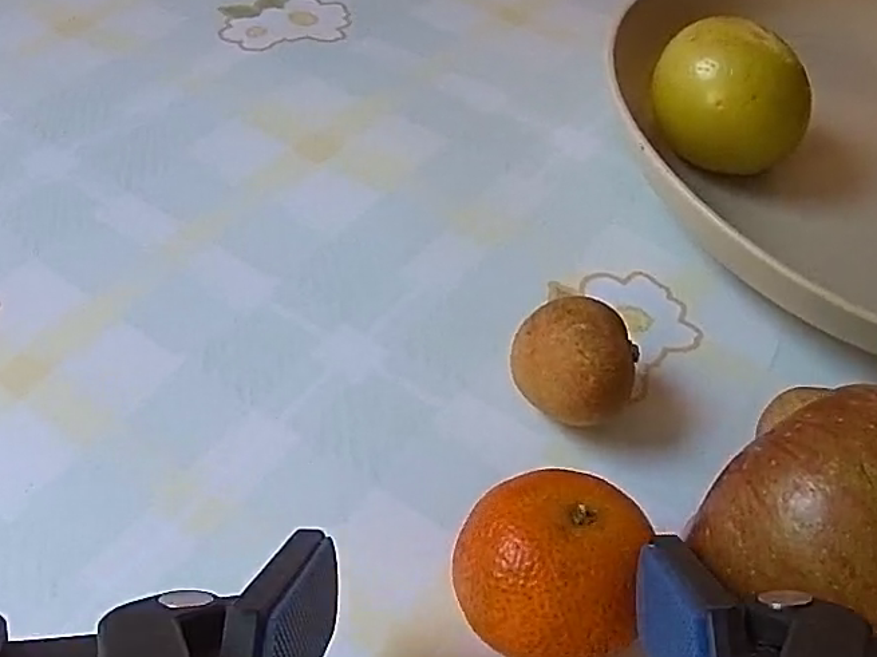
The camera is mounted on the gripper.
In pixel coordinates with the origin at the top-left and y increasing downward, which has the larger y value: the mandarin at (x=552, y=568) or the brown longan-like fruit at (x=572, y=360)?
the mandarin
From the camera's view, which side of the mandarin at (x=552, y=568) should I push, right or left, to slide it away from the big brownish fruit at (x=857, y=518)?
right
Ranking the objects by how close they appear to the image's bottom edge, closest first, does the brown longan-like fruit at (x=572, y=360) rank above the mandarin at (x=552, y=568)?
no
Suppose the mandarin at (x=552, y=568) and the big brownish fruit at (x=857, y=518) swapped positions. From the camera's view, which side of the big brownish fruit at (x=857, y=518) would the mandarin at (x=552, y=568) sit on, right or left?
right
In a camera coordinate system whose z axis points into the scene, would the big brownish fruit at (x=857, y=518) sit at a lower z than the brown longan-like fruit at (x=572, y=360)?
yes
